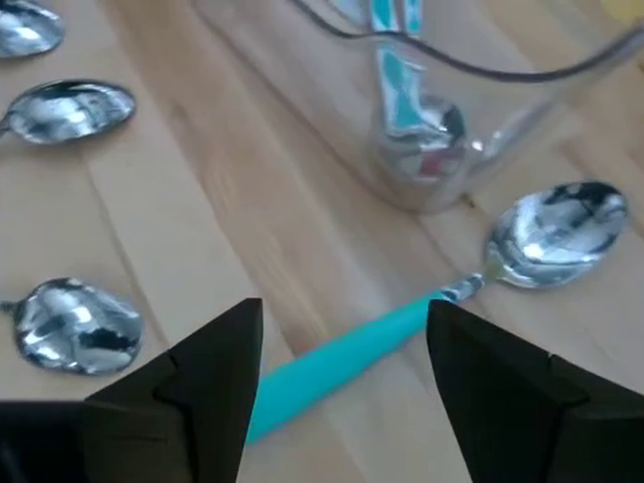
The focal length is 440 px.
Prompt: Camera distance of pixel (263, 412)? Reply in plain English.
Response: 16.3cm or so.

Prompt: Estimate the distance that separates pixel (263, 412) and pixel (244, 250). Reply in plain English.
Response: 6.9cm

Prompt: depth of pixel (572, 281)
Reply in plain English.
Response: Roughly 18.8cm from the viewpoint.

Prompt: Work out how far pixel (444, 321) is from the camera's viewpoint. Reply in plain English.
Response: It's 9.6cm away.

